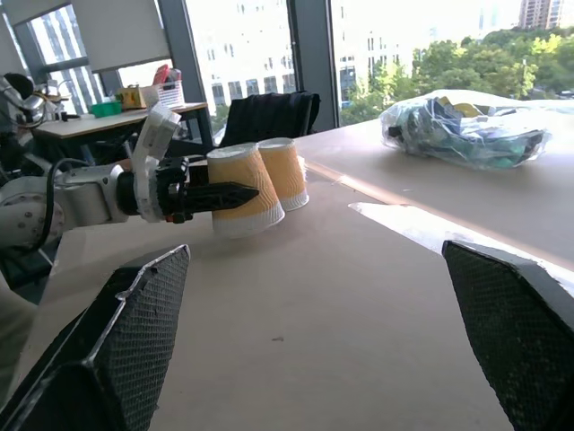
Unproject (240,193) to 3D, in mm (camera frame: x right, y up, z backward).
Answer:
(-44, 25, -382)

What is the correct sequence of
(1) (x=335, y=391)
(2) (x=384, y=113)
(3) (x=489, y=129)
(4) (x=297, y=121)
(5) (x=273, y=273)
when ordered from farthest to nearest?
(4) (x=297, y=121) → (2) (x=384, y=113) → (3) (x=489, y=129) → (5) (x=273, y=273) → (1) (x=335, y=391)

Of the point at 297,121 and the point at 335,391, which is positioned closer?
the point at 335,391

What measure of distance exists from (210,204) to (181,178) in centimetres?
4.1

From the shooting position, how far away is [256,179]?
0.40 m

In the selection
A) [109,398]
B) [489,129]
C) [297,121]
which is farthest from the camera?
[297,121]

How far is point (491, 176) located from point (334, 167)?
23.5 cm

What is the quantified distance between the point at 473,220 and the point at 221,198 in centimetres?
27.1

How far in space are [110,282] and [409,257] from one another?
12.07 inches

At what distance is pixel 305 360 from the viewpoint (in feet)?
0.80

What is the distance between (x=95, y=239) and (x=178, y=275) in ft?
1.47

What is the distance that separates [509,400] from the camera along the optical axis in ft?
0.24

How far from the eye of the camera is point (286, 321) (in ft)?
0.93

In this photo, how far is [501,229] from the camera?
1.174ft

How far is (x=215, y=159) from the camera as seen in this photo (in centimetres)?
38.0

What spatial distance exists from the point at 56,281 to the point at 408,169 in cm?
49.7

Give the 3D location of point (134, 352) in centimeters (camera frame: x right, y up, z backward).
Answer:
(-2.9, -2.6, -6.9)

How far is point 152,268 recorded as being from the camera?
8.0 centimetres

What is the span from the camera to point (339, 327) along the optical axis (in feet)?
0.88

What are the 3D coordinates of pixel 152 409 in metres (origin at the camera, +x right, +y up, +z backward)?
(-0.028, -0.041, -0.076)

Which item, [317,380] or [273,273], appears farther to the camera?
[273,273]

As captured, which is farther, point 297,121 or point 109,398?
point 297,121

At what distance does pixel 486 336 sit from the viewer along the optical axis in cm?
8.2
